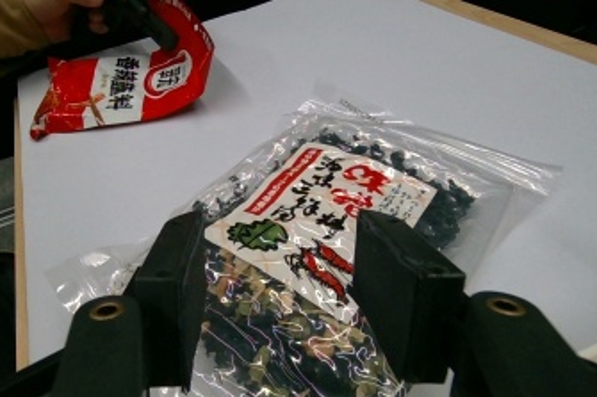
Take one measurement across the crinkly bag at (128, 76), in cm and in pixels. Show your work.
Real size ~ 20.0 cm
Endpoints: (31, 132), (206, 32)
Apparent size = sqrt((206 - 31)**2 + (132 - 32)**2) = 202 px
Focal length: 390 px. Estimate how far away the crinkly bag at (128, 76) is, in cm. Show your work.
Distance = focal length * real size / apparent size = 390 * 20.0 / 202 = 38.6 cm
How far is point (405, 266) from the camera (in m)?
0.08
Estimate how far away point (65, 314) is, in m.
0.24
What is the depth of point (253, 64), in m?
0.43
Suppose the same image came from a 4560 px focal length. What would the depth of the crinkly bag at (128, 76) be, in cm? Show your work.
Distance = focal length * real size / apparent size = 4560 * 20.0 / 202 = 451.5 cm
